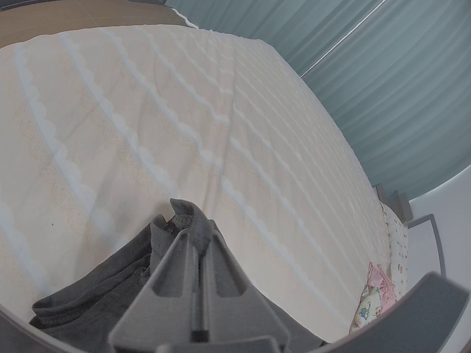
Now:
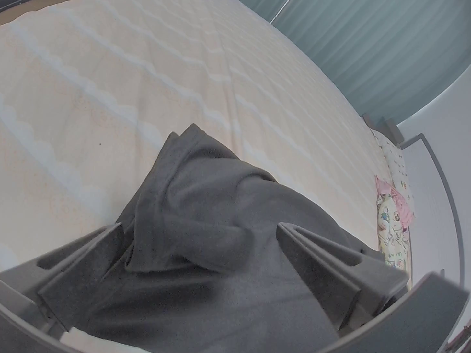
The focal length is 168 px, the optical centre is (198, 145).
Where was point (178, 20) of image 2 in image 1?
[193, 70]
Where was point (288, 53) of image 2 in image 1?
[310, 116]
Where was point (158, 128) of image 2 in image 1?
[113, 219]
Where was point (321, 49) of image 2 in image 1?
[347, 111]
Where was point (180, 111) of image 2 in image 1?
[145, 201]
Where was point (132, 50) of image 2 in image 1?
[122, 110]
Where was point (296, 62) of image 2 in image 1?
[316, 128]
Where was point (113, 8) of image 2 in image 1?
[124, 48]
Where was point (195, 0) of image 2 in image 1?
[224, 45]
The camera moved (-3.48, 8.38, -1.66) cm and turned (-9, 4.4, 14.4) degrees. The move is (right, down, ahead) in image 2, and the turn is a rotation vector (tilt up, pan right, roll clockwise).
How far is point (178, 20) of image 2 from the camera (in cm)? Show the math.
Same point in image 1: (193, 70)
Lens distortion: too large to triangulate
Depth ≈ 32.4 cm
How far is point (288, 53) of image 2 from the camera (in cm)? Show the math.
Same point in image 1: (310, 116)
Lens distortion: too large to triangulate
Depth ≈ 64.3 cm
